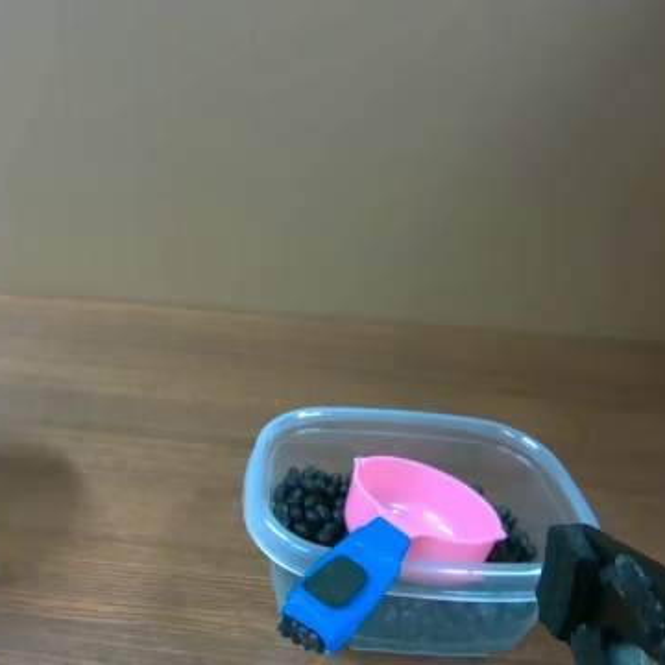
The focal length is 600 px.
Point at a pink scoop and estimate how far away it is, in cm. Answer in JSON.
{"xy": [405, 492], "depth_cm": 31.4}
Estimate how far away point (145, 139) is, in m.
0.567
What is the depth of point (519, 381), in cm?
53.6
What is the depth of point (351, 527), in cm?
28.7
